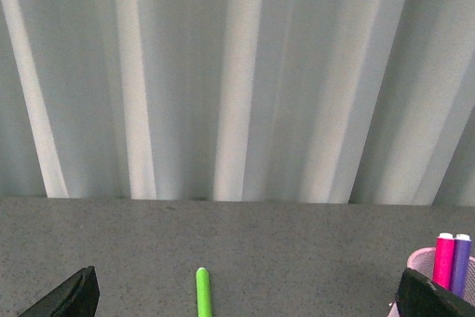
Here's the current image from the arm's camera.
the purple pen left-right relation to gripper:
right
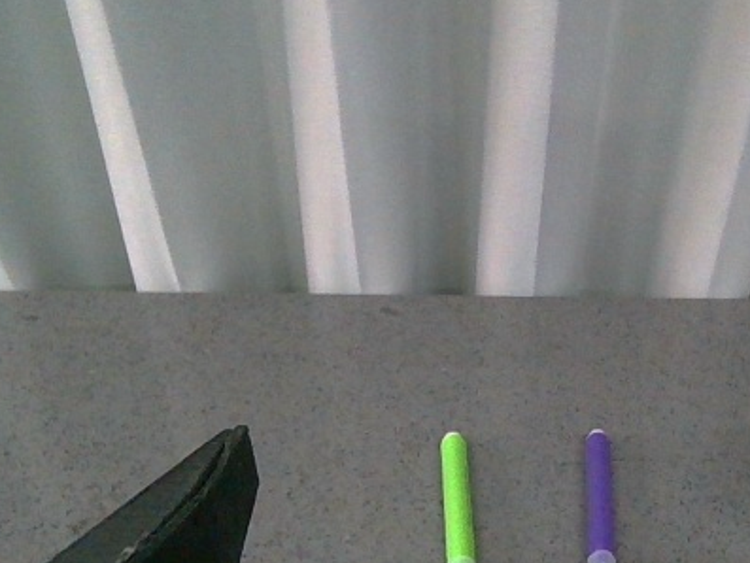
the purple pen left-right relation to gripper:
right
